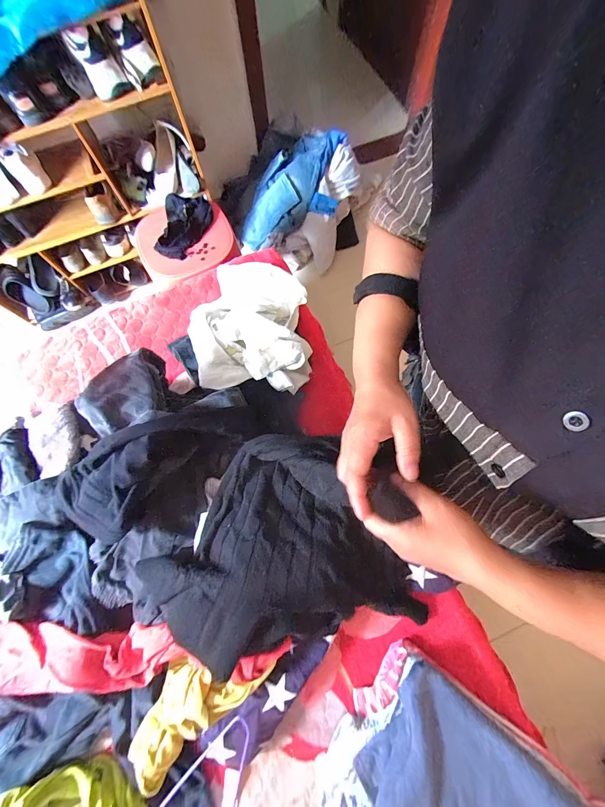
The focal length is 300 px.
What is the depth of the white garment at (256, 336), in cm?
76.8
